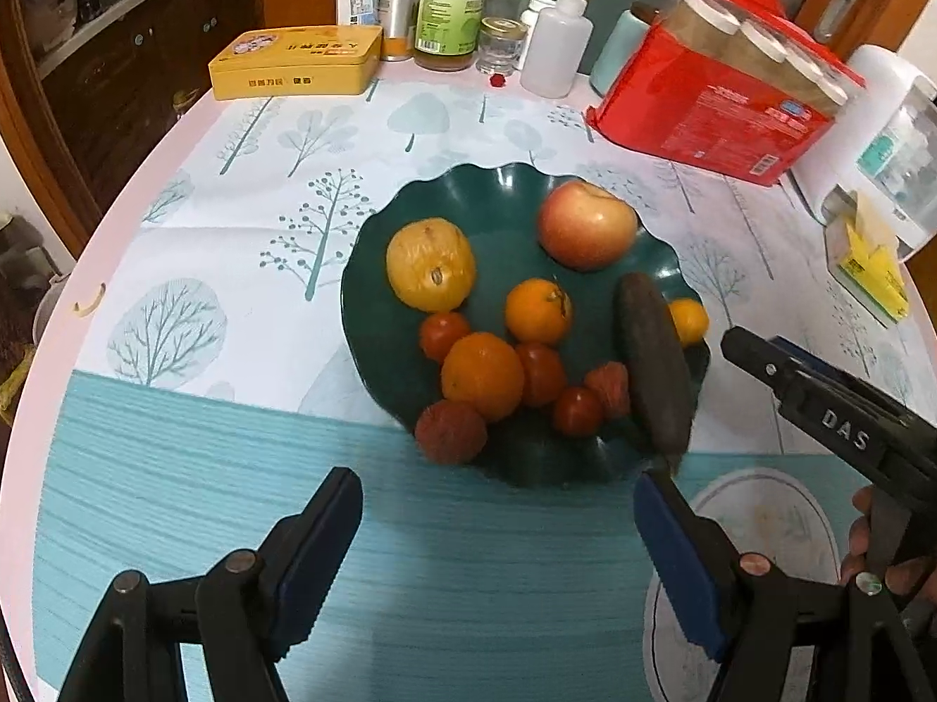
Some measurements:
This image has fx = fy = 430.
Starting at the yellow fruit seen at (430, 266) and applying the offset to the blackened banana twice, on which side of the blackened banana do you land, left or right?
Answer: right
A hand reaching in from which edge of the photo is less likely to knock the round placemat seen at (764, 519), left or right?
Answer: left
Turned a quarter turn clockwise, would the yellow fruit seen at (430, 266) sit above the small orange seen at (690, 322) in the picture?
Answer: yes
